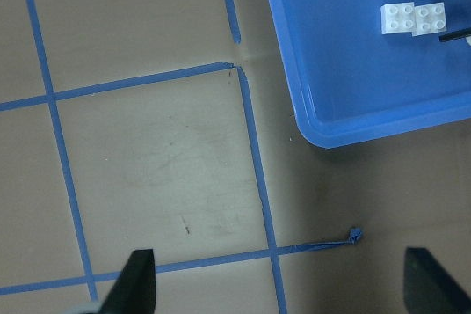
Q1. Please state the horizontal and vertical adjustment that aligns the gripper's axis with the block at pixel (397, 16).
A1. right by 15.1 centimetres; up by 12.4 centimetres

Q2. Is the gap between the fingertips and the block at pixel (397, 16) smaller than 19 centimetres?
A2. no

